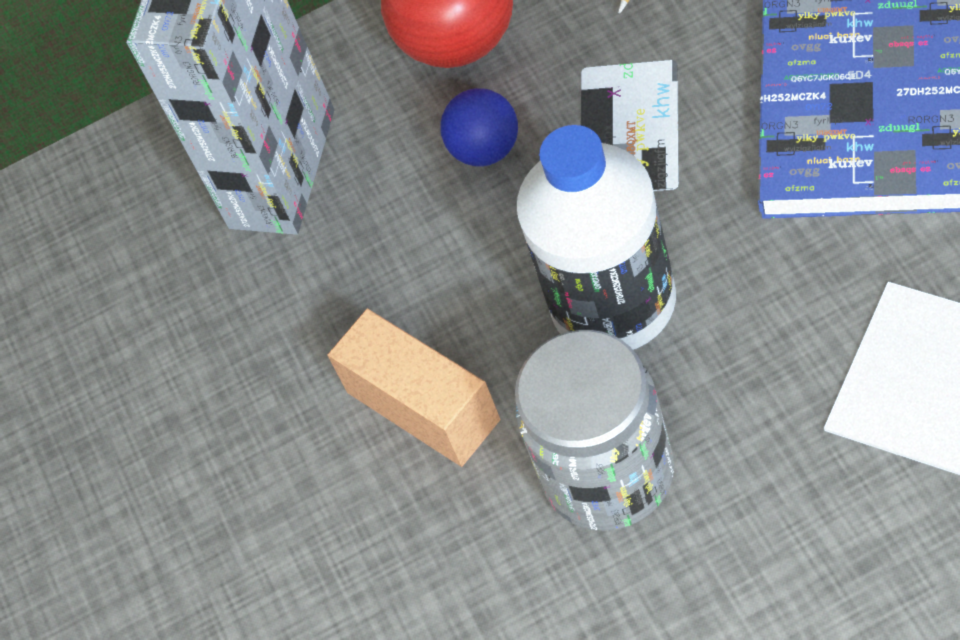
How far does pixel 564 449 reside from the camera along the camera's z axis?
1.017m

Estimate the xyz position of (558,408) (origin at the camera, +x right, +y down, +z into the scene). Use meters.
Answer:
(0.037, 0.041, 1.022)

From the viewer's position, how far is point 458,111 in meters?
1.187

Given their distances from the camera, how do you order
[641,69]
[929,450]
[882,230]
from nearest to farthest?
1. [929,450]
2. [882,230]
3. [641,69]

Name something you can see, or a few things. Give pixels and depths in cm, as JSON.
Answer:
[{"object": "ball", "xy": [479, 127], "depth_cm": 118.2}, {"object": "box", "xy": [414, 387], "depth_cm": 110.4}]

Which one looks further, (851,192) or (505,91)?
(505,91)

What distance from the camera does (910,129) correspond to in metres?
1.153

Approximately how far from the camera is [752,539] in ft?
3.524

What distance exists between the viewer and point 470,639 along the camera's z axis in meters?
1.077

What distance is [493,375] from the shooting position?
1149mm

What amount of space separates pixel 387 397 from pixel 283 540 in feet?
0.303

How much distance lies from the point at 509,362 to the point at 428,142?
0.503ft

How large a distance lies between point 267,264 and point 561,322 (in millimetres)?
181

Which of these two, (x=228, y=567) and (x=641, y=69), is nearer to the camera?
(x=228, y=567)

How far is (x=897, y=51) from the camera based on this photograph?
1.179 m

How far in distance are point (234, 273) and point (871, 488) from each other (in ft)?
1.221

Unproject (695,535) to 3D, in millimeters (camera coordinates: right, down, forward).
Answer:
(106, 106, 1081)

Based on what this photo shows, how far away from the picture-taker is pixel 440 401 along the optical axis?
1097mm
